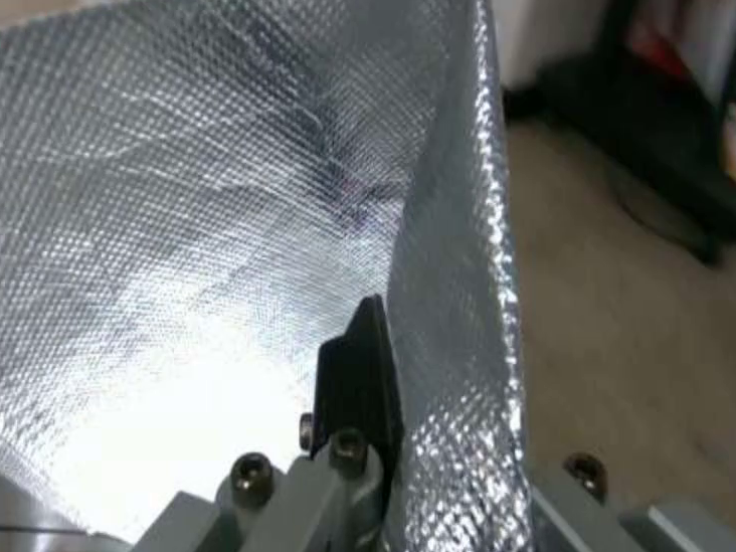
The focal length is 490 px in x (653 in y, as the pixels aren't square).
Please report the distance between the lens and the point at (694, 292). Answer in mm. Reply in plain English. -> From the viewpoint of this photo, the point at (694, 292) is 704 millimetres away.
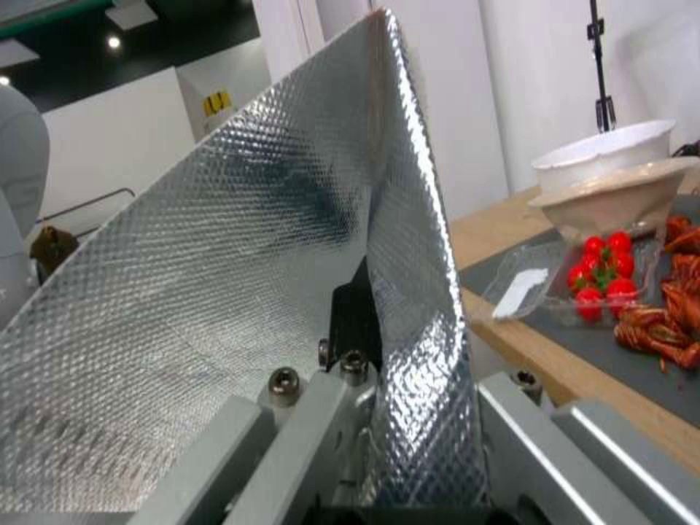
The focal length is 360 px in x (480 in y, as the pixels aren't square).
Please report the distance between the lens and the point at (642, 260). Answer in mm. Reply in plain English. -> From the viewpoint of this photo, the point at (642, 260) is 418 millimetres away.
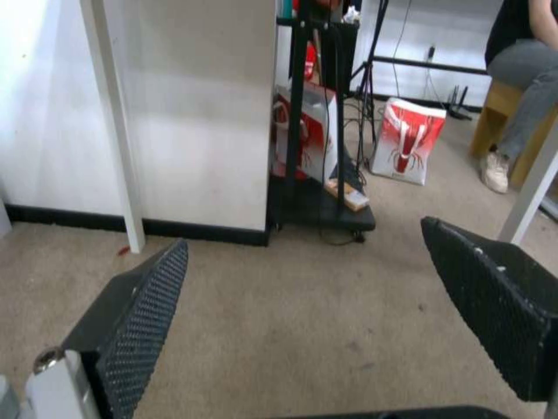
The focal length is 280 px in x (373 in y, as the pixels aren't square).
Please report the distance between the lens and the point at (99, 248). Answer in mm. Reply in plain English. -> From the viewpoint of this photo, the point at (99, 248) is 947 millimetres away.
